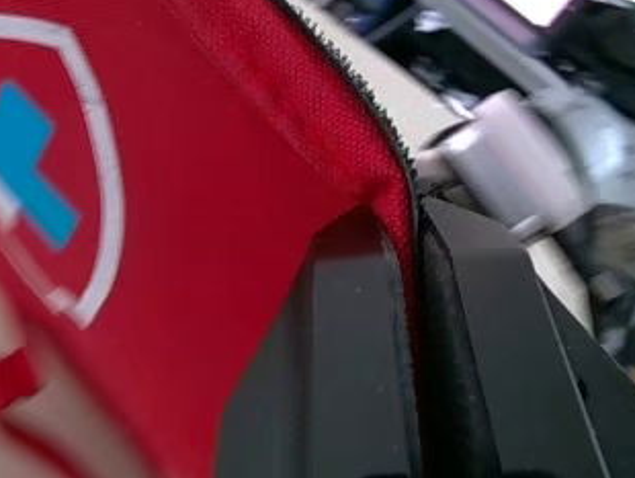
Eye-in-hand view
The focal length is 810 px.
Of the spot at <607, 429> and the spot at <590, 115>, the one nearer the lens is the spot at <607, 429>.
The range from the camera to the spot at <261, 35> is 9.3 cm.
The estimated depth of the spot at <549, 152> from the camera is 30.0 cm.
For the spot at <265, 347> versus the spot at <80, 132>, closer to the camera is the spot at <265, 347>.
